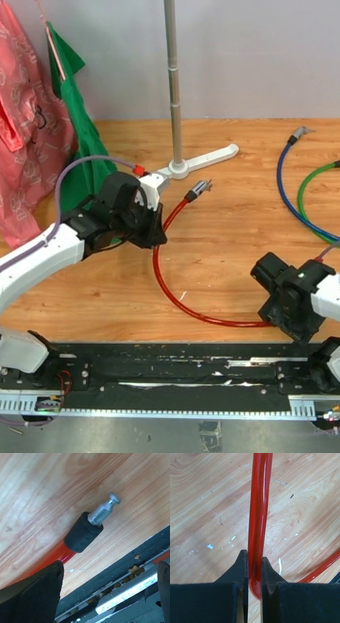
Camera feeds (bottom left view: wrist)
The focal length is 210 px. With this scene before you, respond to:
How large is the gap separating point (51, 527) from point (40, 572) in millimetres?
45

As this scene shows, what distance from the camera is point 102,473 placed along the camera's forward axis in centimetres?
13.2

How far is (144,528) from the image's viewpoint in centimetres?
15.3

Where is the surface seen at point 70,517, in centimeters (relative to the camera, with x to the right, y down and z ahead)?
(-1.0, -1.4, 15.4)

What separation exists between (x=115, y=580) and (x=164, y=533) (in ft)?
0.237

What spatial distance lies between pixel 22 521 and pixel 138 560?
0.107 m

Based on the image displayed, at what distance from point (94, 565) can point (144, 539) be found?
0.156ft

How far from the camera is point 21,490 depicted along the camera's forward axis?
14.5 cm

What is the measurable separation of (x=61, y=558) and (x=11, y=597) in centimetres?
8.5

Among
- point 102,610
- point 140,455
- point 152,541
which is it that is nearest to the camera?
point 140,455

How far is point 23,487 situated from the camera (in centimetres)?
14.4

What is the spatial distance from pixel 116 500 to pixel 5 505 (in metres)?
0.075

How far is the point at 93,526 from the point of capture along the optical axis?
14.6cm

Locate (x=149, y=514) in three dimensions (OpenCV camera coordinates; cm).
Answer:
(4.6, -1.7, 14.6)

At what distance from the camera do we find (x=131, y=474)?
13.1 cm

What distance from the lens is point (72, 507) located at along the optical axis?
14.9cm

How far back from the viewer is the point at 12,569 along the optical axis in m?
0.190

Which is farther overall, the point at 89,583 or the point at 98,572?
the point at 89,583

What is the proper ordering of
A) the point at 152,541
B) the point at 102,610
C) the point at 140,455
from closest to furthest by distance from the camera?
the point at 140,455
the point at 152,541
the point at 102,610

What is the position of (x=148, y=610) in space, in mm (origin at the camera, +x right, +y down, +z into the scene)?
(65, 76, 212)

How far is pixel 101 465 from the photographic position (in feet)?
0.425

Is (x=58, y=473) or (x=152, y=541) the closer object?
(x=58, y=473)
